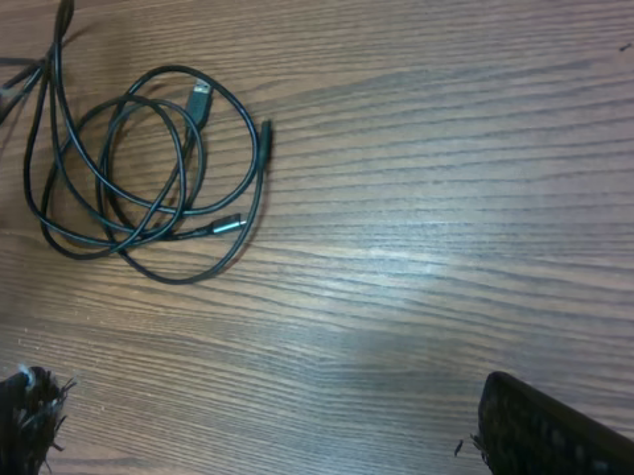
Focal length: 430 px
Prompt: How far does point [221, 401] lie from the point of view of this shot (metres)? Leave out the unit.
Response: 0.293

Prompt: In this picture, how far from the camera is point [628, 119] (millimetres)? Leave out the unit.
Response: 264

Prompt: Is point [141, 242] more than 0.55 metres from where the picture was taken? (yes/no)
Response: no

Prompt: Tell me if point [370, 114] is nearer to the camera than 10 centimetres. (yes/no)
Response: no

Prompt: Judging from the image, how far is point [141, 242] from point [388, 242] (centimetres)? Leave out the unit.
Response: 18.3

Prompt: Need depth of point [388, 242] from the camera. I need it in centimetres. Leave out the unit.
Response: 28.3

